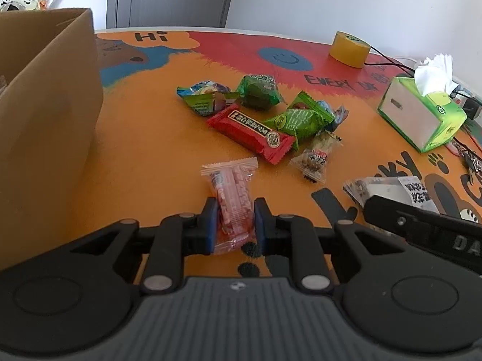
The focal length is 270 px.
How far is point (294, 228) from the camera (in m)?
0.095
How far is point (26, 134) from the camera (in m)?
0.078
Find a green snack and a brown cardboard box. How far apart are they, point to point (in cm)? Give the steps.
Green snack: at (258, 91), depth ~ 25.2 cm
Brown cardboard box: at (15, 173), depth ~ 6.9 cm
Offset across the image ~ 11.2 cm
Depth offset = 25.2 - 6.9 = 18.3 cm
Straight-line distance = sqrt(offset across the image**2 + depth offset**2) = sqrt(11.2**2 + 18.3**2) = 21.5 cm
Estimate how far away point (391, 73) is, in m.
0.544
